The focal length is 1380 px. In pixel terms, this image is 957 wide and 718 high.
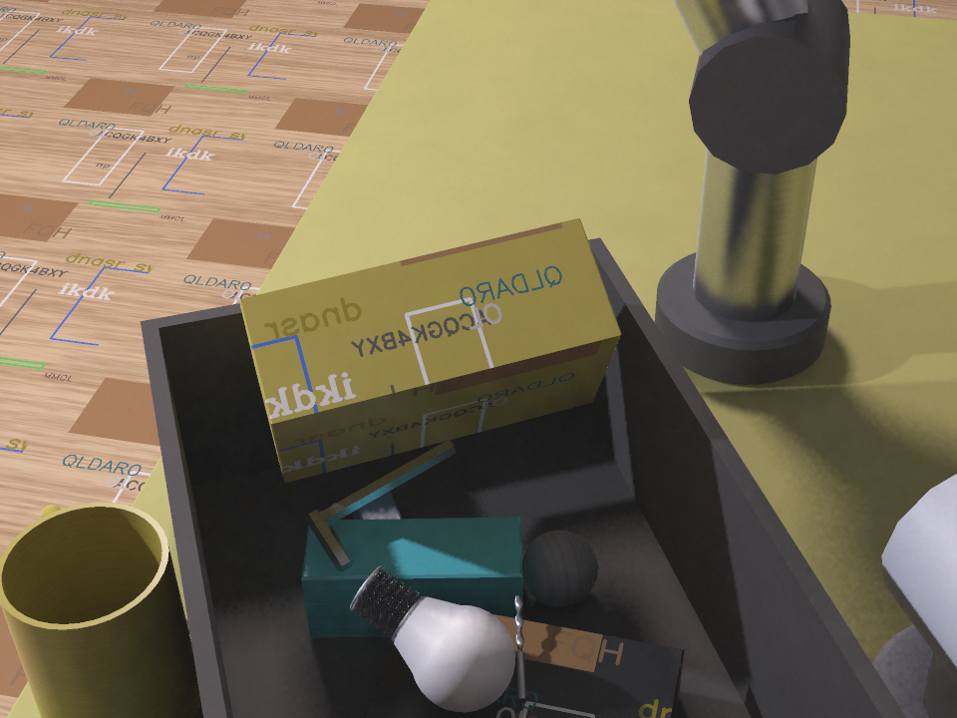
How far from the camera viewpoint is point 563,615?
2.373 ft

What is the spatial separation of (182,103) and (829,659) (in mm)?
2105

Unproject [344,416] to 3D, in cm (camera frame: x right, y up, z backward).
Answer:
(-6.2, -2.6, -63.7)

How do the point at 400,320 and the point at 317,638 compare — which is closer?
the point at 400,320

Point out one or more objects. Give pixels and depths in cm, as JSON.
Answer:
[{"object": "mug", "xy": [93, 583], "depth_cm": 68.4}]

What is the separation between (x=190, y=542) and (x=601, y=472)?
0.921 feet

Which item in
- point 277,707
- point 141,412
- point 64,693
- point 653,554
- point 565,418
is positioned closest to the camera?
point 64,693

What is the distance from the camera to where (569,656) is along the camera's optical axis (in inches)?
25.85

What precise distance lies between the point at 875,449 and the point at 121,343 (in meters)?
1.340

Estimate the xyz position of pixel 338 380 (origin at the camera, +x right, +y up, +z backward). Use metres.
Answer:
(-0.064, -0.010, -0.627)

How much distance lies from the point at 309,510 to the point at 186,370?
0.107 metres

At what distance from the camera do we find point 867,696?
0.540 metres

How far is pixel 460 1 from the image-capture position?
4.308 ft

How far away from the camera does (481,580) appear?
0.686 m

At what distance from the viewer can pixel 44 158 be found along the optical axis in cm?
233.5

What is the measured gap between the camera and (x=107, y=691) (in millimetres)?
625

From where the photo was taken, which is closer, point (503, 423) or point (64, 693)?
point (64, 693)

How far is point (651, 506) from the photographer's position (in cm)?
76.2
